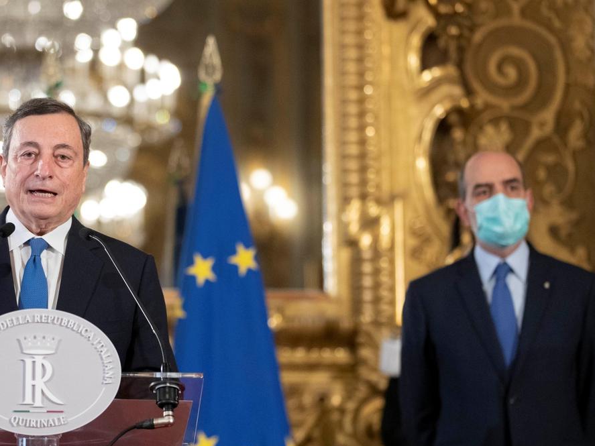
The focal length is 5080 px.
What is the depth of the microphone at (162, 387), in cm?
822.0
